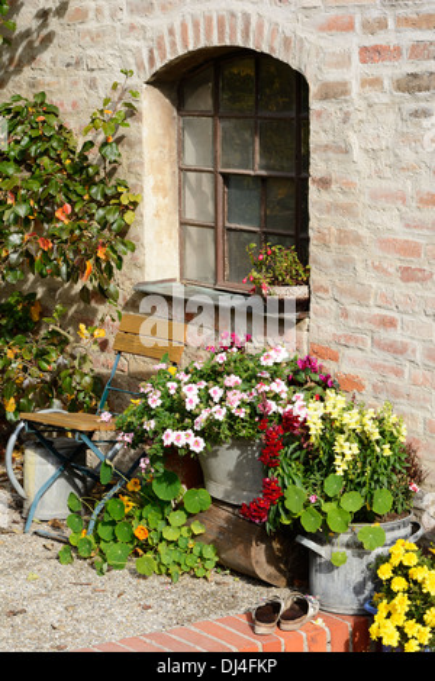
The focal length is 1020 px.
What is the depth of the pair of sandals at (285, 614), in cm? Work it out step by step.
Edge pixels: (251, 619), (319, 607)
Actual span ≈ 29.0 cm
Span in pixels = sqrt((319 - 251)^2 + (619 - 607)^2) = 69 px
Depth = focal length * actual span / span in pixels = 1020 * 29.0 / 69 = 428.7 cm
